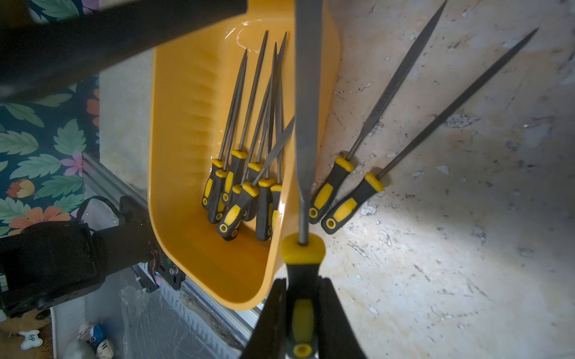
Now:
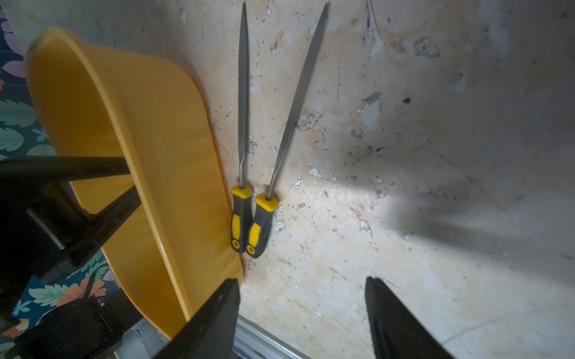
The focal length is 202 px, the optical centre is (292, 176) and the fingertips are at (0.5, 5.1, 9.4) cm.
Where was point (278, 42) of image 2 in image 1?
[462, 43]
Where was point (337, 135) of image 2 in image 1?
[488, 141]
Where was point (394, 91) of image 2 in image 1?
[571, 121]
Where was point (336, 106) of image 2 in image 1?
[500, 116]
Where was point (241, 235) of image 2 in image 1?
[324, 206]
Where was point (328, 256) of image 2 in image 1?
[417, 253]
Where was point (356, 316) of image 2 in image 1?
[423, 321]
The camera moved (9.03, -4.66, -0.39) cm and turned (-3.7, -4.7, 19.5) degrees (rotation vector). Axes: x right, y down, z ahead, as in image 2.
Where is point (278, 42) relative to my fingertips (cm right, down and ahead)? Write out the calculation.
Same point in image 1: (462, 43)
Lens distortion: small
Without the rotation = (462, 43) rotated by (3.7, 4.7, -19.5) degrees = (438, -46)
Disparity in x = 438 − 278 = 160 px
Pixels from centre = 438 − 292 = 146 px
Depth = (focal length × move right − pixels from centre × move ahead) ÷ disparity = (202 × 9.03 − 146 × (-0.39)) ÷ 160 = (1824.06 − (-56.94)) ÷ 160 = 1881 ÷ 160 = 11.8 cm
Right of the camera ≈ -0.8 cm
Down from the camera ≈ -7.3 cm
From the fingertips = (right, down, depth) − fingertips = (-0.8, -7.3, 11.8) − (0.5, 5.1, 9.4) = (-1.3, -12.4, 2.4) cm
Between the fingers? no
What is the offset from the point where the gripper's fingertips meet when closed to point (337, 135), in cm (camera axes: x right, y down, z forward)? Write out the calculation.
Same point in image 1: (488, 141)
Lens distortion: small
Without the rotation = (488, 141) rotated by (3.7, 4.7, -19.5) degrees = (500, 50)
Disparity in x = 500 − 337 = 163 px
Pixels from centre = 500 − 292 = 208 px
Depth = (focal length × move right − pixels from centre × move ahead) ÷ disparity = (202 × 9.03 − 208 × (-0.39)) ÷ 163 = (1824.06 − (-81.12)) ÷ 163 = 1905.18 ÷ 163 = 11.7 cm
Right of the camera ≈ 2.6 cm
Down from the camera ≈ -2.2 cm
From the fingertips = (right, down, depth) − fingertips = (2.6, -2.2, 11.7) − (0.5, 5.1, 9.4) = (2.1, -7.3, 2.3) cm
Between the fingers? no
